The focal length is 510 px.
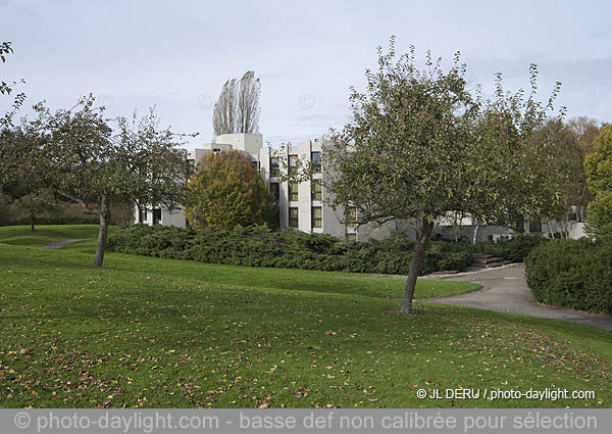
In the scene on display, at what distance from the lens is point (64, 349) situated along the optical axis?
28.7ft

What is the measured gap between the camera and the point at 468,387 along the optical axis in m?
8.19

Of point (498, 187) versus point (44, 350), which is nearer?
point (44, 350)

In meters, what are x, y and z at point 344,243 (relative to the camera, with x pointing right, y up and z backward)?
(2.56, -1.78, -34.12)

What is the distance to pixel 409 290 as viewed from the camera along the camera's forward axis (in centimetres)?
1467

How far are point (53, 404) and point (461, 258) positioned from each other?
2910 cm

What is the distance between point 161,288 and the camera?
15898mm

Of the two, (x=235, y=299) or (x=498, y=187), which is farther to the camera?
(x=235, y=299)

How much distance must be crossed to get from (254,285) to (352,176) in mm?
13237

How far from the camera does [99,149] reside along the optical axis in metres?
20.1

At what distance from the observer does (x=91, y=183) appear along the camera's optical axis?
64.1 ft

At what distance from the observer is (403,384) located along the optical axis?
320 inches

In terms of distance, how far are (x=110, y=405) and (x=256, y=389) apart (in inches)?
79.9

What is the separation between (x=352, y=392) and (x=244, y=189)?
1523 inches

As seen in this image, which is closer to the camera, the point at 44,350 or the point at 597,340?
the point at 44,350

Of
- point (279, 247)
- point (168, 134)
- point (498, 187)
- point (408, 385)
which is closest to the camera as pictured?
point (408, 385)

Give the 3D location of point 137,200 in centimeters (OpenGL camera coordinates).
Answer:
(-767, 74, -2316)

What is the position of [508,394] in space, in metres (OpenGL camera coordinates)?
(3.16, -2.77, -7.95)

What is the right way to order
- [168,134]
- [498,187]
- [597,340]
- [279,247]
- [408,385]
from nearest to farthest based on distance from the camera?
[408,385], [498,187], [597,340], [168,134], [279,247]

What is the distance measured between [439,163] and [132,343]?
24.0 ft

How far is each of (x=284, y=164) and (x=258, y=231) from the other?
66.6 feet

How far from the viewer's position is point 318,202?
47.8 metres

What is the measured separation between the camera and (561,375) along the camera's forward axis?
9.45m
